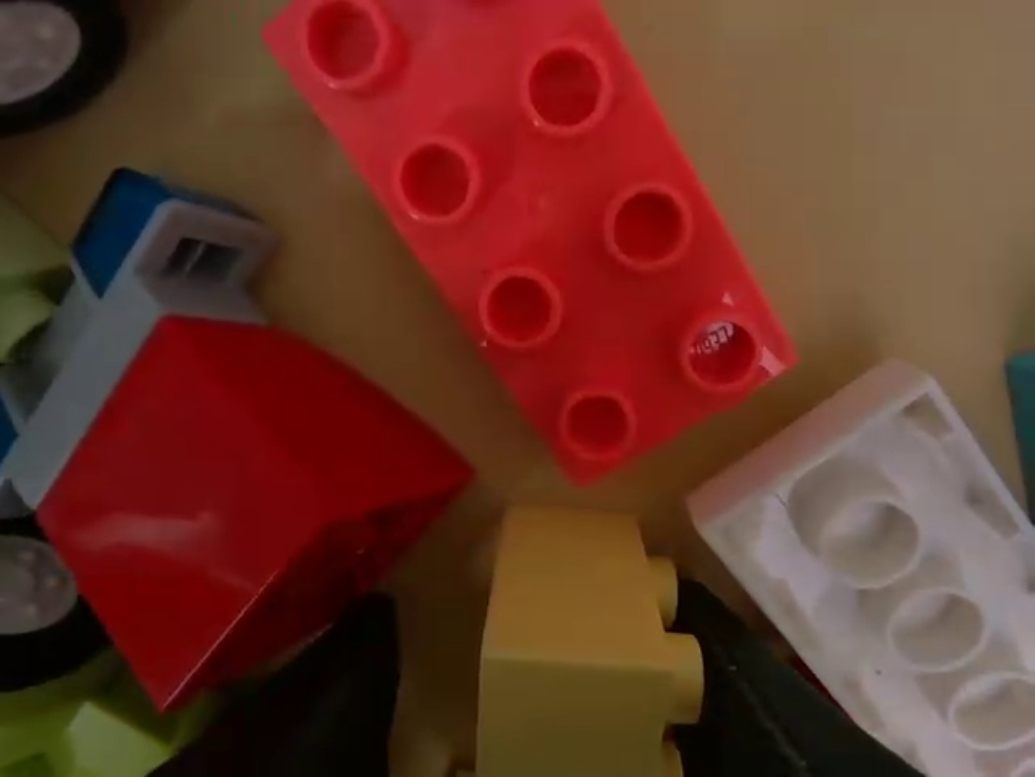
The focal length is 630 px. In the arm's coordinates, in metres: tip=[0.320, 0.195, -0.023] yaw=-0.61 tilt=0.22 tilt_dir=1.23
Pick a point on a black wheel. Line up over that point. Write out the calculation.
Black wheel: at (41, 601)
Going straight down, the gripper lands at: (534, 623)
Error right in the picture ≈ -0.056 m
Error up in the picture ≈ 0.016 m
Picture right, in the arm's axes = (cos(yaw), sin(yaw)) = (cos(-0.61), sin(-0.61)) = (0.820, -0.573)
Picture up, in the arm's axes = (-sin(yaw), cos(yaw)) = (0.573, 0.820)
Move = error right × picture right + error up × picture up = -0.056 × (0.820, -0.573) + 0.016 × (0.573, 0.820) = (-0.037, 0.045) m
Goal = tip + move = (0.320, 0.195) + (-0.037, 0.045) = (0.283, 0.240) m
Distance to move = √((-0.037)² + 0.045²) = 0.058 m
Lined up before moving (within 0.02 m)? 0.058 ≥ 0.02, so no
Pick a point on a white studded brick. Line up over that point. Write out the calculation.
White studded brick: at (914, 585)
Going straight down, the gripper lands at: (534, 623)
Error right in the picture ≈ 0.049 m
Error up in the picture ≈ 0.014 m
Picture right, in the arm's axes = (cos(yaw), sin(yaw)) = (cos(-0.61), sin(-0.61)) = (0.820, -0.573)
Picture up, in the arm's axes = (-sin(yaw), cos(yaw)) = (0.573, 0.820)
Move = error right × picture right + error up × picture up = 0.049 × (0.820, -0.573) + 0.014 × (0.573, 0.820) = (0.048, -0.017) m
Goal = tip + move = (0.320, 0.195) + (0.048, -0.017) = (0.368, 0.178) m
Distance to move = √(0.048² + (-0.017)²) = 0.051 m
Lined up before moving (within 0.02 m)? 0.051 ≥ 0.02, so no
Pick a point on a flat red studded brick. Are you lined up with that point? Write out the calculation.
Flat red studded brick: at (534, 227)
Going straight down, the gripper lands at: (534, 623)
Error right in the picture ≈ 0.001 m
Error up in the picture ≈ 0.058 m
Picture right, in the arm's axes = (cos(yaw), sin(yaw)) = (cos(-0.61), sin(-0.61)) = (0.820, -0.573)
Picture up, in the arm's axes = (-sin(yaw), cos(yaw)) = (0.573, 0.820)
Move = error right × picture right + error up × picture up = 0.001 × (0.820, -0.573) + 0.058 × (0.573, 0.820) = (0.034, 0.047) m
Goal = tip + move = (0.320, 0.195) + (0.034, 0.047) = (0.354, 0.242) m
Distance to move = √(0.034² + 0.047²) = 0.058 m
Lined up (within 0.02 m)? 0.058 ≥ 0.02, so no
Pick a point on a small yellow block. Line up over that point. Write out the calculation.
Small yellow block: at (574, 649)
Going straight down, the gripper lands at: (534, 623)
Error right in the picture ≈ 0.006 m
Error up in the picture ≈ 0.016 m (measured in the arm's xy plane; from this camera angle, the point appears below the landing spot)
Picture right, in the arm's axes = (cos(yaw), sin(yaw)) = (cos(-0.61), sin(-0.61)) = (0.820, -0.573)
Picture up, in the arm's axes = (-sin(yaw), cos(yaw)) = (0.573, 0.820)
Move = error right × picture right + error up × picture up = 0.006 × (0.820, -0.573) + 0.016 × (0.573, 0.820) = (0.014, 0.010) m
Goal = tip + move = (0.320, 0.195) + (0.014, 0.010) = (0.334, 0.205) m
Distance to move = √(0.014² + 0.010²) = 0.017 m
Lined up before moving (within 0.02 m)? 0.017 < 0.02, so yes
